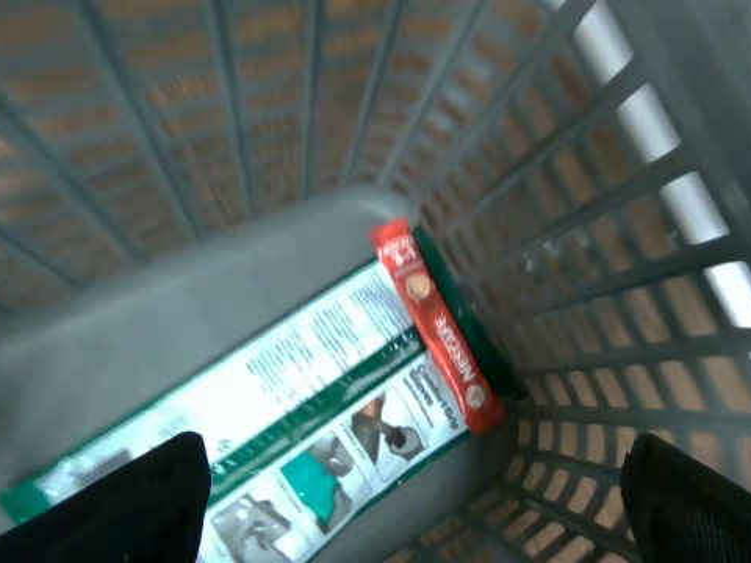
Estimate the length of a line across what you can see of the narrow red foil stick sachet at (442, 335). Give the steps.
Real size ≈ 15.9 cm
Endpoints: (385, 225), (491, 427)
Size in the image = √((491 − 385)² + (427 − 225)²) = 228 px
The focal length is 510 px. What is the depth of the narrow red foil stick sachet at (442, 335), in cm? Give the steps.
Depth = focal length × real size ÷ size in the image = 510 × 15.9 ÷ 228 = 35.6 cm
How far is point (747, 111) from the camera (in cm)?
16.5
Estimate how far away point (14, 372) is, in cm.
29.3
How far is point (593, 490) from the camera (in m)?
0.271
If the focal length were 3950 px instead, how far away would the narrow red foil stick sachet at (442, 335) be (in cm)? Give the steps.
Depth = focal length × real size ÷ size in the image = 3950 × 15.9 ÷ 228 = 275.5 cm
